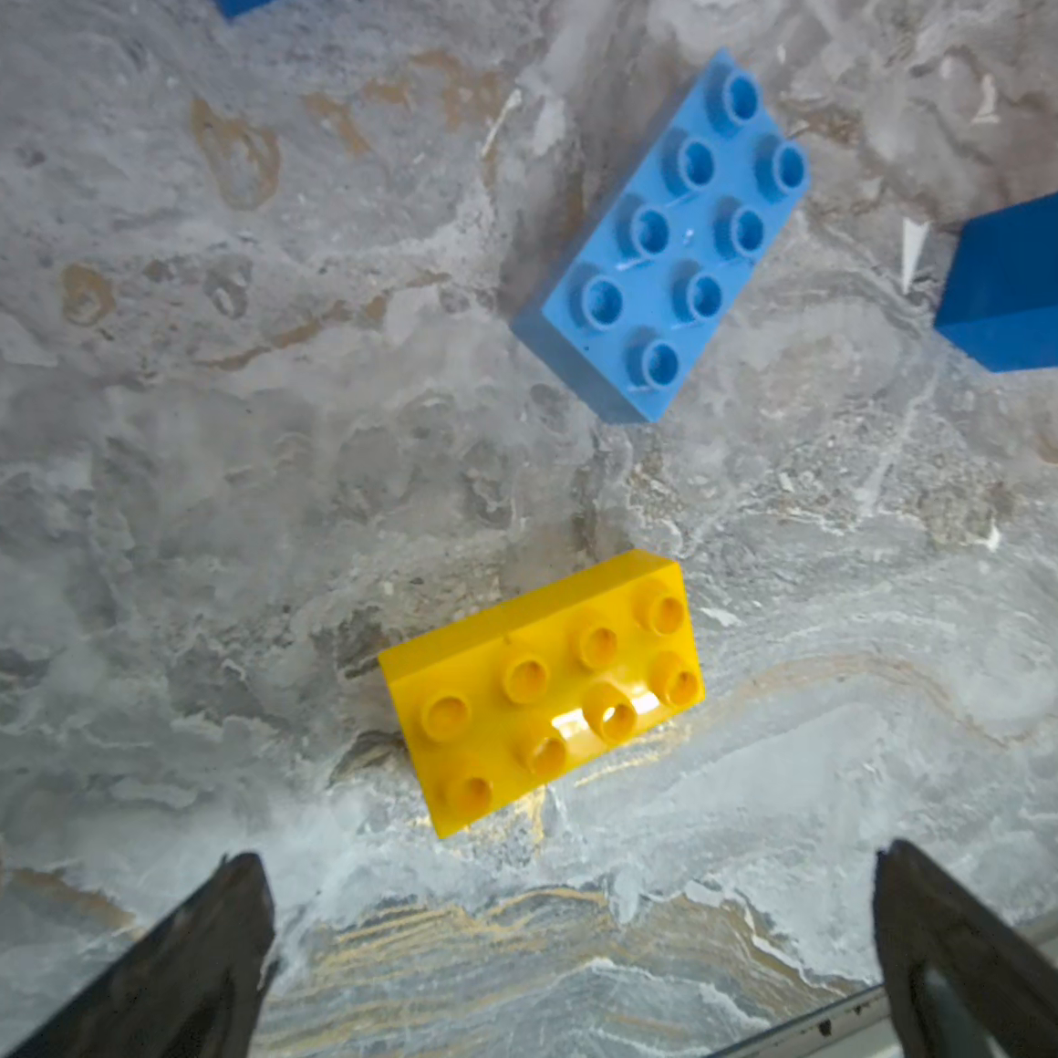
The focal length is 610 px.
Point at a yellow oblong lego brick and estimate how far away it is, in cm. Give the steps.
Pixel: (518, 690)
Endpoints: (407, 746), (692, 631)
Size in pixels = √((692 - 407)² + (746 - 631)²) = 307 px
Actual size ≈ 6.0 cm
Depth = focal length × actual size / size in pixels = 610 × 6.0 / 307 = 11.9 cm
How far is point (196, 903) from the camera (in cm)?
8.1
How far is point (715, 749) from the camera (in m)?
0.17
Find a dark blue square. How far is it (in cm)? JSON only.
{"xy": [1017, 315], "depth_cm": 15.9}
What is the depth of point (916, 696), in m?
0.20
